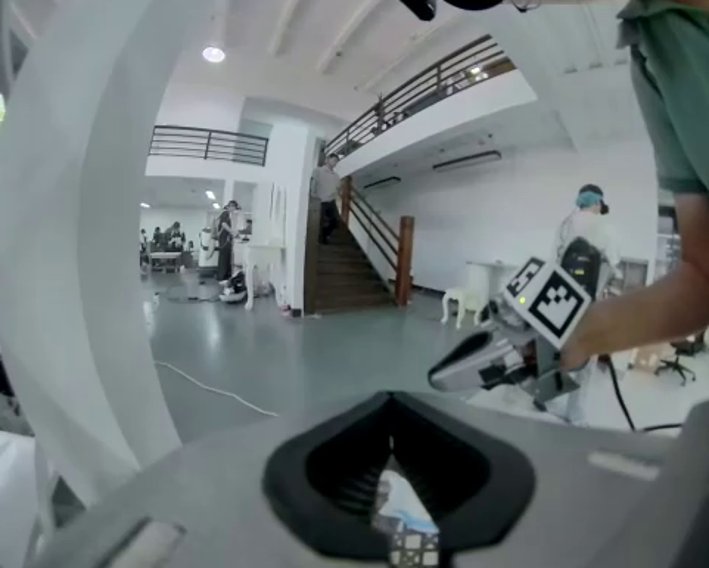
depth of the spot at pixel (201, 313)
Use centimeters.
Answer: About 224.5cm.
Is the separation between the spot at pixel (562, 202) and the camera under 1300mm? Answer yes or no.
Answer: No.
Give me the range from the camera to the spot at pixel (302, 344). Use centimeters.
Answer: Around 177.2cm.
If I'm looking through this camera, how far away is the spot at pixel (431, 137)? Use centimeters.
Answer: About 264.2cm.
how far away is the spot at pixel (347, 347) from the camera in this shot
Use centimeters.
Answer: About 178.6cm from the camera.
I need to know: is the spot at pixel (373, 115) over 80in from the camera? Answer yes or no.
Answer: Yes.
